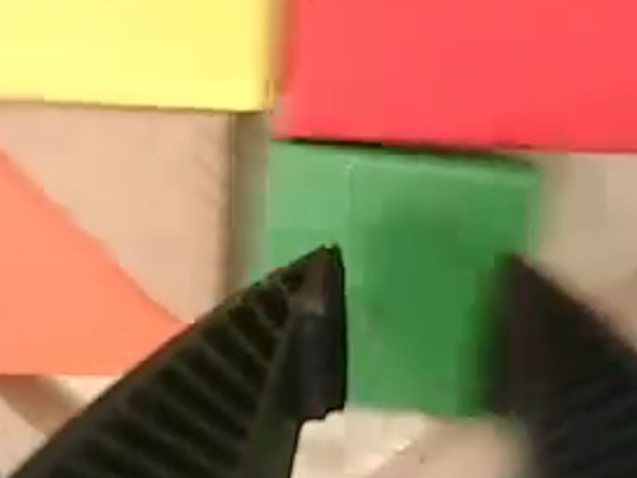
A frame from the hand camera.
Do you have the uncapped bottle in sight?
no
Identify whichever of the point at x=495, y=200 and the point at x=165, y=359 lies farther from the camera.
The point at x=495, y=200, I'd say.
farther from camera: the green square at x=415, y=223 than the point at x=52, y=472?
yes
